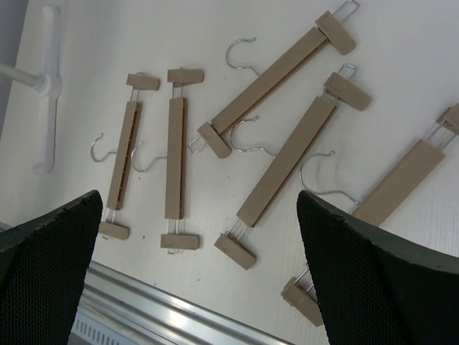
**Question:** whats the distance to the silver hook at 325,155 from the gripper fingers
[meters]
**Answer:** 0.29 metres

